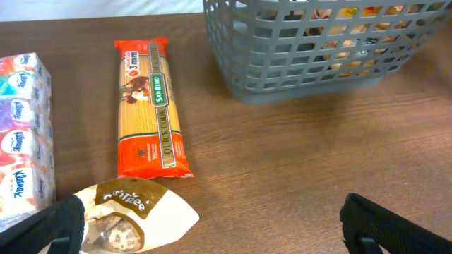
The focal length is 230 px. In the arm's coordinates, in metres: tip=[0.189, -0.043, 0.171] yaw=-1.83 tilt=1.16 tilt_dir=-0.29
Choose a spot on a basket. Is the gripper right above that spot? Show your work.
Basket: pixel (300, 48)
Where the gripper would land: below the image
Offset right in the image ≈ 0.109 m
Offset up in the image ≈ 0.253 m
Image right, in the arm's axes = (cos(yaw), sin(yaw)) = (cos(-1.83), sin(-1.83)) = (-0.256, -0.967)
Image up, in the arm's axes = (-sin(yaw), cos(yaw)) = (0.967, -0.256)
Move = offset right × image right + offset up × image up = 0.109 × (-0.256, -0.967) + 0.253 × (0.967, -0.256) = (0.217, -0.170) m
Target = tip + move = (0.189, -0.043) + (0.217, -0.170) = (0.406, -0.213) m
Length of the move = √(0.217² + (-0.170)²) = 0.276 m
Lined up (within 0.02 m)? 0.276 ≥ 0.02, so no
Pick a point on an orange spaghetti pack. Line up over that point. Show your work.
Orange spaghetti pack: pixel (151, 152)
Where the gripper would land: below the image
Offset right in the image ≈ -0.081 m
Offset up in the image ≈ 0.126 m
Image right, in the arm's axes = (cos(yaw), sin(yaw)) = (cos(-1.83), sin(-1.83)) = (-0.256, -0.967)
Image up, in the arm's axes = (-sin(yaw), cos(yaw)) = (0.967, -0.256)
Move = offset right × image right + offset up × image up = -0.081 × (-0.256, -0.967) + 0.126 × (0.967, -0.256) = (0.143, 0.046) m
Target = tip + move = (0.189, -0.043) + (0.143, 0.046) = (0.332, 0.003) m
Length of the move = √(0.143² + 0.046²) = 0.150 m
Lined up before moving (within 0.02 m)? 0.150 ≥ 0.02, so no
